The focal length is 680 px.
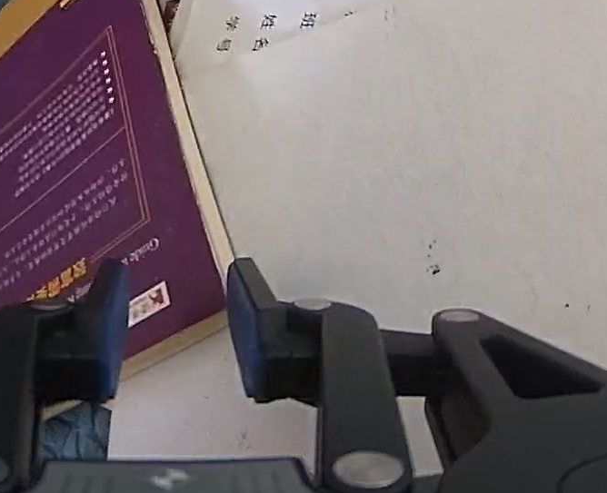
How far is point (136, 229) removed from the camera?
21.4 cm

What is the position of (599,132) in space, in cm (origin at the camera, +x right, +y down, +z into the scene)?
(7.5, -2.5, 15.8)

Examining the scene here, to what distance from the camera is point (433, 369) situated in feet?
0.312

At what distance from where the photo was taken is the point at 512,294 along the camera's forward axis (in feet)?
0.517

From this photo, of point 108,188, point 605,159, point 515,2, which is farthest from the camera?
point 108,188

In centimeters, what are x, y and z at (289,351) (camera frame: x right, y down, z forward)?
(-0.2, 1.6, 9.9)

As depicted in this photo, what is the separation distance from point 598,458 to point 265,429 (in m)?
0.124

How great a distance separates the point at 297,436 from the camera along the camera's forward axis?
173mm

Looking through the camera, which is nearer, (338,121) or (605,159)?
(605,159)

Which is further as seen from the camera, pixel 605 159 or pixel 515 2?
pixel 515 2

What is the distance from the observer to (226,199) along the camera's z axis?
8.22 inches

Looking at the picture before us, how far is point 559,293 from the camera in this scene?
6.00 inches

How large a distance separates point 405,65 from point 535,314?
0.083m

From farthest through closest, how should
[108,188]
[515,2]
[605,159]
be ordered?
[108,188] → [515,2] → [605,159]

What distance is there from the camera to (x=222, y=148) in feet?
0.707

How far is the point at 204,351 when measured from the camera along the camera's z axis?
0.644 feet

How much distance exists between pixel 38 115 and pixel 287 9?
115mm

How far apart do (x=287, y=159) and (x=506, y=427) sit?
14.3 cm

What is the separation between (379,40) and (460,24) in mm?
26

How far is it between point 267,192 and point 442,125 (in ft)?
0.183

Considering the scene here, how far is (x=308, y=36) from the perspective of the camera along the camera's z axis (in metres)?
0.214

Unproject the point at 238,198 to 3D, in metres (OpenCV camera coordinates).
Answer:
(-0.020, -0.015, 0.207)
